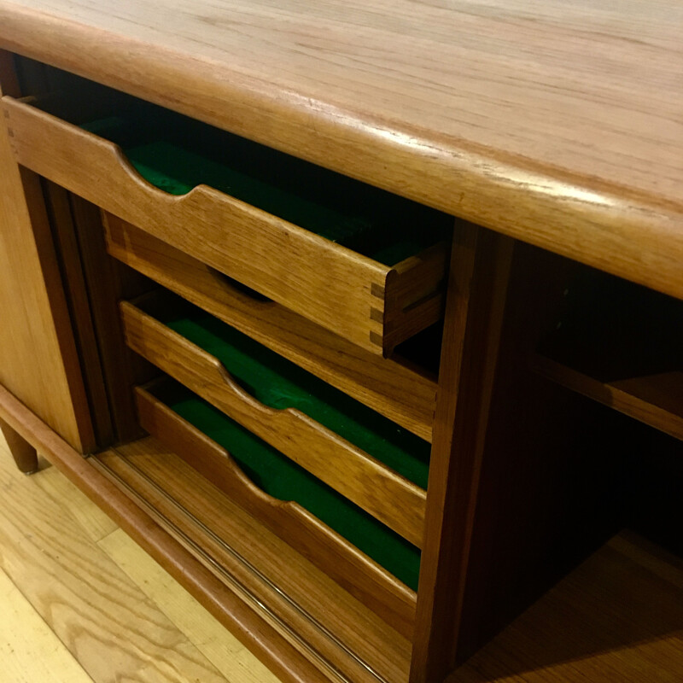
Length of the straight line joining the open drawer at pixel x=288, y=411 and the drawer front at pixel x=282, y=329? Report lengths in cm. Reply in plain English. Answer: The actual distance between the open drawer at pixel x=288, y=411 and the drawer front at pixel x=282, y=329 is close to 8.9 cm.
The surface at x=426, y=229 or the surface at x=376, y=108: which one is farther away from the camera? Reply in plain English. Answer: Of the surface at x=426, y=229 and the surface at x=376, y=108, the one farther from the camera is the surface at x=426, y=229.
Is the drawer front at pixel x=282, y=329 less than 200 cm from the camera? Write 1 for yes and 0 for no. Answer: 1
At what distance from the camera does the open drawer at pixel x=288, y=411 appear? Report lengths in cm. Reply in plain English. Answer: The camera is separated from the open drawer at pixel x=288, y=411 by 115.7 cm.
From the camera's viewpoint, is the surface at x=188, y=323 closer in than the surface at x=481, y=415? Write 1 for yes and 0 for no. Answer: 0
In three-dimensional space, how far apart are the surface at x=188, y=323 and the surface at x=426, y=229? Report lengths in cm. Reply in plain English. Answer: The estimated distance from the surface at x=426, y=229 to the surface at x=188, y=323 is 41.4 cm.
